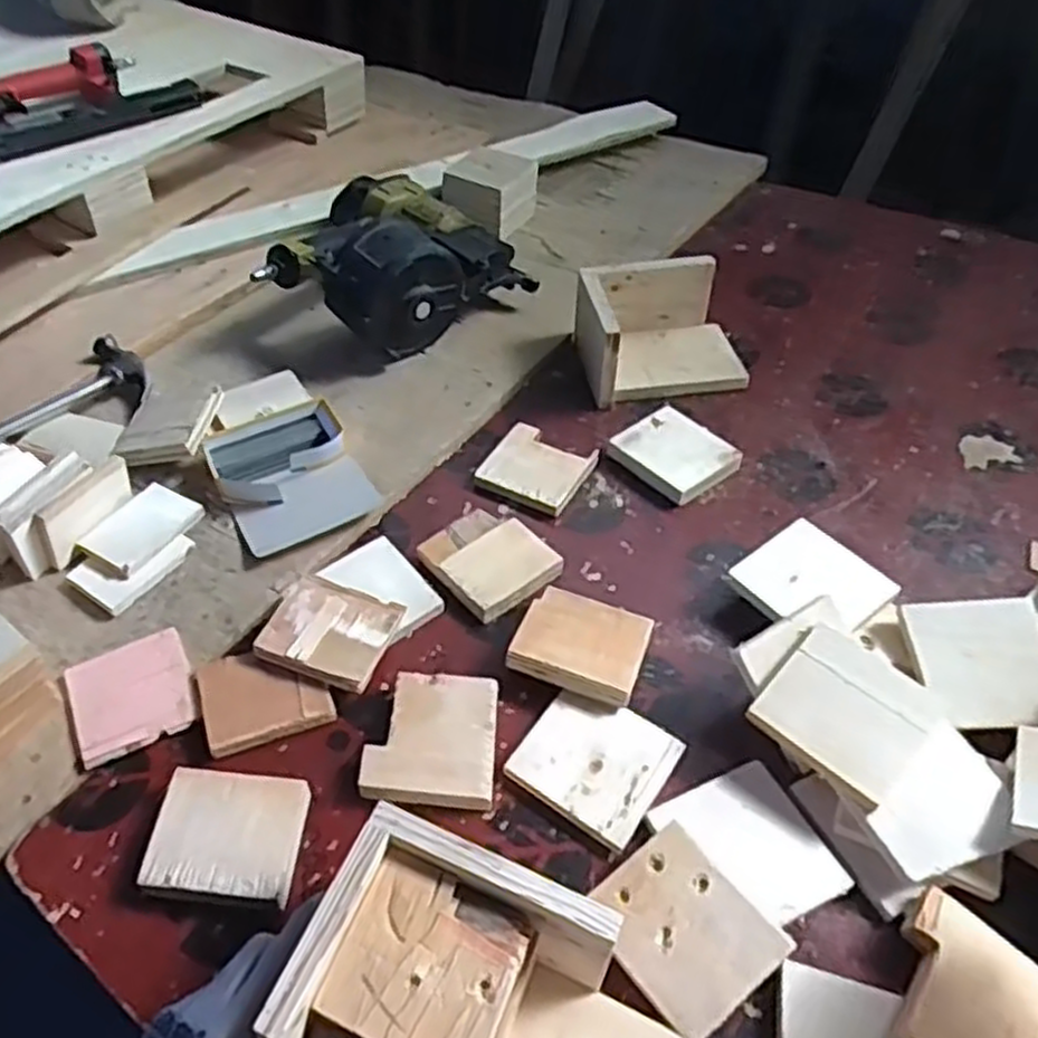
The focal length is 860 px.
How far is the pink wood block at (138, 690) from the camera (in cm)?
63.7
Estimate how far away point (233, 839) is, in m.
0.542
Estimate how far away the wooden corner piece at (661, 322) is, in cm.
88.7
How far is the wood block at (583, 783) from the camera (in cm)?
58.8
